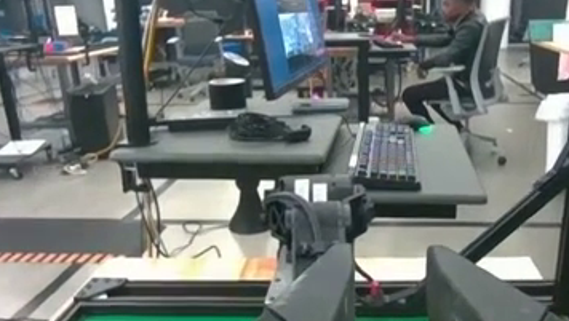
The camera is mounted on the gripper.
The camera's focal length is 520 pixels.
<question>Could you estimate how far the surface at column 534, row 43 is from the camera?
1: 2.1 m
2: 0.9 m
3: 1.3 m
4: 3.2 m</question>
<answer>4: 3.2 m</answer>
<question>Could you estimate how far the surface at column 0, row 281 is from the camera?
1: 0.9 m
2: 1.6 m
3: 2.7 m</question>
<answer>3: 2.7 m</answer>
<question>Could you estimate how far the surface at column 23, row 243 is from the camera?
1: 5.0 m
2: 3.0 m
3: 8.3 m
4: 1.8 m</question>
<answer>2: 3.0 m</answer>
<question>Could you estimate how far the surface at column 179, row 152 is from the camera?
1: 1.1 m
2: 1.6 m</question>
<answer>1: 1.1 m</answer>
<question>Could you estimate how far the surface at column 432, row 197 is from the camera?
1: 1.5 m
2: 1.0 m
3: 2.3 m</question>
<answer>2: 1.0 m</answer>
<question>Could you estimate how far the surface at column 138, row 56 is from the camera?
1: 1.7 m
2: 2.5 m
3: 1.1 m</question>
<answer>3: 1.1 m</answer>
<question>Could you work out the distance between the surface at column 23, row 243 and the surface at column 534, row 43?
1: 12.0 m
2: 23.0 m
3: 6.3 m
4: 3.3 m</question>
<answer>4: 3.3 m</answer>
<question>distance camera the surface at column 254, row 217
1: 2.9 m
2: 6.1 m</question>
<answer>1: 2.9 m</answer>
